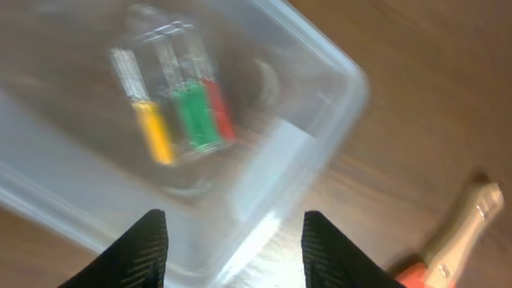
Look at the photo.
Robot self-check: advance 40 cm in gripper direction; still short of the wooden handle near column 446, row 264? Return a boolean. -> False
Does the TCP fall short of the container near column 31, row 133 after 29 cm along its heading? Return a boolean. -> False
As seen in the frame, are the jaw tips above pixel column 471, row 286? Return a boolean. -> True.
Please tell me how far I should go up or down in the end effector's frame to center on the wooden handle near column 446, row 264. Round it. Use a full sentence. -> For the arm to point straight at the wooden handle near column 446, row 264, its up/down shift in the gripper's own frame is 22 cm down.
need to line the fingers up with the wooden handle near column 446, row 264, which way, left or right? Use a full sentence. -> To line up with the wooden handle near column 446, row 264, the gripper must shift right.
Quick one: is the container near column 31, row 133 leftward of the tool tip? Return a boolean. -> True
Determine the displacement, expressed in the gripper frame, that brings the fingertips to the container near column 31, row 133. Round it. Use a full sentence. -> Using the gripper's own axes, the move from the fingertips to the container near column 31, row 133 is 17 cm left, 6 cm down and 17 cm forward.
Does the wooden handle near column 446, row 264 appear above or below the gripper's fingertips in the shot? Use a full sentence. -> In the shot, the wooden handle near column 446, row 264 is below the gripper's fingertips.
